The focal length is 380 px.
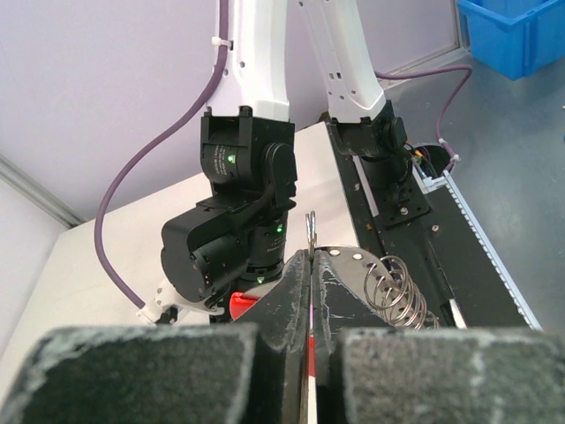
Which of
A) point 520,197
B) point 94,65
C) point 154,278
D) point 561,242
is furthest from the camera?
point 94,65

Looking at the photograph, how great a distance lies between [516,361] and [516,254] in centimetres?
48.1

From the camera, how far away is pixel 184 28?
2.385ft

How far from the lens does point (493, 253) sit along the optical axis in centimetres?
44.6

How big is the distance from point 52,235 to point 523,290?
1004mm

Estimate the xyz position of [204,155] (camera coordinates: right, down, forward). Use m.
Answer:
(-0.071, -0.052, 0.358)

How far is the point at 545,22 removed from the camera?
21.64 inches

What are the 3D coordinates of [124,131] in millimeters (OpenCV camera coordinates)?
(-344, -178, 865)

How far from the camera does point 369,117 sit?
18.48 inches

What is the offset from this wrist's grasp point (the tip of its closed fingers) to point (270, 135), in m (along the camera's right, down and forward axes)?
(-0.022, -0.084, 0.180)

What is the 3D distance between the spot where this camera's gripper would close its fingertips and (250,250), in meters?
0.206

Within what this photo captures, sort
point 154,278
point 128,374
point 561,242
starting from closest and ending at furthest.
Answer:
point 128,374 < point 561,242 < point 154,278

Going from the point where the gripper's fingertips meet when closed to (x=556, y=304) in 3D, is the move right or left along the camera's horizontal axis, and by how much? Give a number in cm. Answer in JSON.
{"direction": "right", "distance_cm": 28.1}

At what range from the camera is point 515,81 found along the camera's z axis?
24.41 inches

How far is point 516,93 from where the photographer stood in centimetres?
60.2

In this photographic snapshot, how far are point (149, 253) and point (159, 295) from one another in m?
0.377

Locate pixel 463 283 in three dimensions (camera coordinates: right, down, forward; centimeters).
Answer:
(21.8, 8.7, 43.8)

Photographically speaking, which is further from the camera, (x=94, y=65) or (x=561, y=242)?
(x=94, y=65)

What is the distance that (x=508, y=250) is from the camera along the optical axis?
440 millimetres

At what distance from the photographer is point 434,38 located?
2.488 feet

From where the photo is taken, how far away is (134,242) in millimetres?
811

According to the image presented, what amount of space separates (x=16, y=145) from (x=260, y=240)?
783 mm

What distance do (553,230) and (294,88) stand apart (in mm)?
574

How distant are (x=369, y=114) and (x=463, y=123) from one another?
9.59 inches

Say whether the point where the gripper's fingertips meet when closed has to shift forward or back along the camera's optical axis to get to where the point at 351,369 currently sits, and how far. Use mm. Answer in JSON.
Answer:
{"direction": "back", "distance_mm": 116}

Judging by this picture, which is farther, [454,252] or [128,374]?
[454,252]

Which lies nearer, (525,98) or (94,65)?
(525,98)
